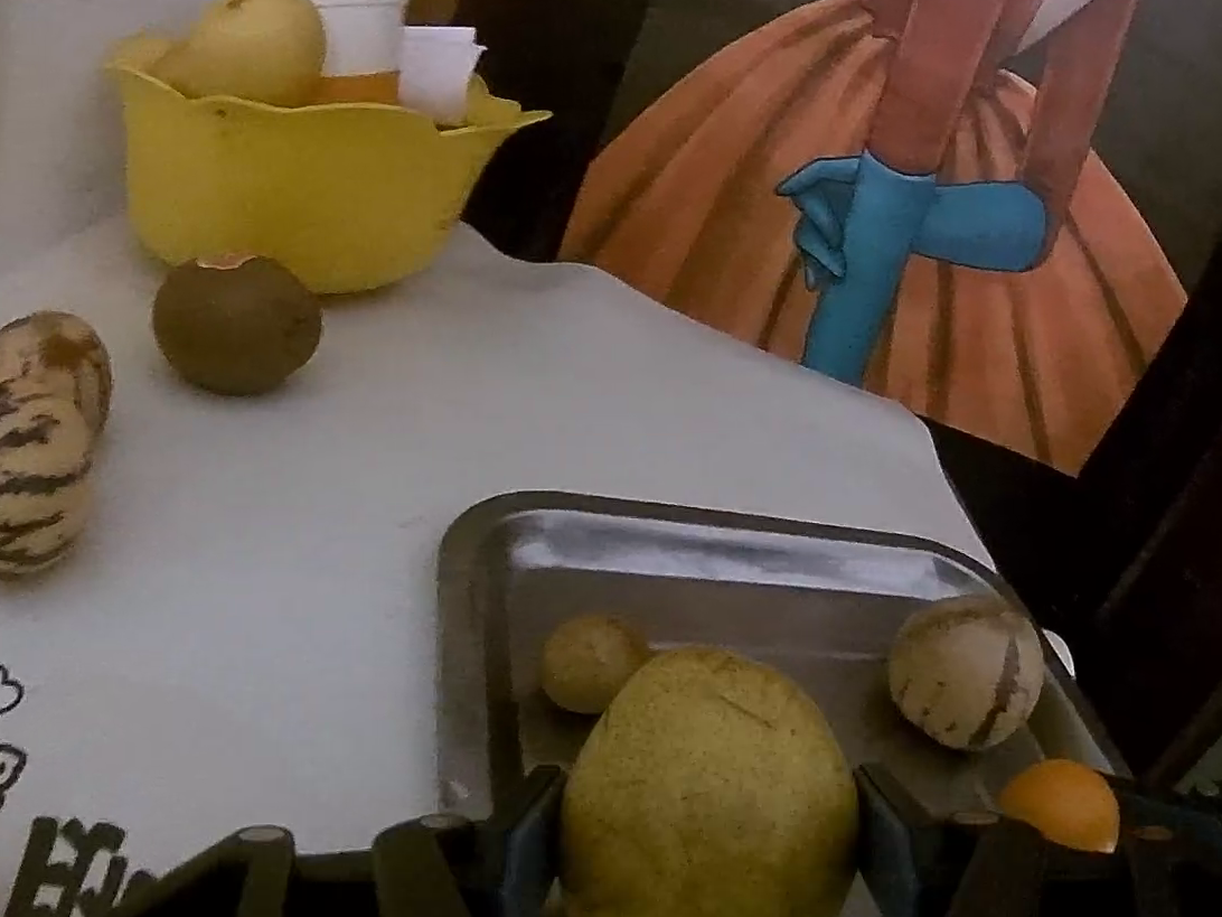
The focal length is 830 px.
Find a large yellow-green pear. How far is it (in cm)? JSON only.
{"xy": [710, 820], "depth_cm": 11.5}
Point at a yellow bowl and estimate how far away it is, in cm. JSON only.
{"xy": [297, 177], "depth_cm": 25.7}
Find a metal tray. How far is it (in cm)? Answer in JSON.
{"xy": [701, 535], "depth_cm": 26.7}
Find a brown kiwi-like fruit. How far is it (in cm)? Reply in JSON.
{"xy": [236, 323], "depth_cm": 23.2}
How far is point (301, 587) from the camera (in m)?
0.203
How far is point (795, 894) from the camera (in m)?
0.115
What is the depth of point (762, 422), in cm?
39.7
